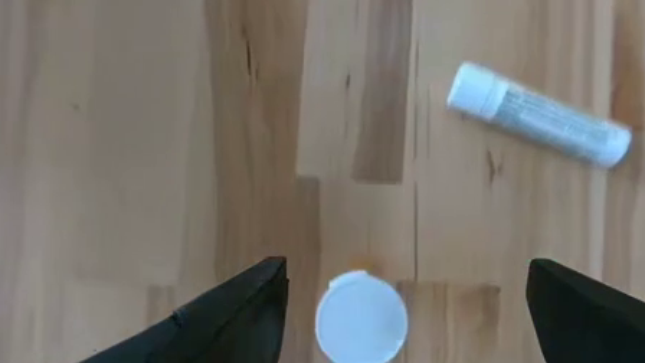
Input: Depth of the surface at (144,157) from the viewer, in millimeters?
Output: 202 millimeters.
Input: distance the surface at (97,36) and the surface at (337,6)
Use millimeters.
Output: 100 millimeters.
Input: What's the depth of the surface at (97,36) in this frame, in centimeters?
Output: 20.6 centimeters.
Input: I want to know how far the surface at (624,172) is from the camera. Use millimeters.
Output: 189 millimeters.
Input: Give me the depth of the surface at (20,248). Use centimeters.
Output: 20.2 centimeters.
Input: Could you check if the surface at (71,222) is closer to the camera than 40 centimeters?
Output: Yes.
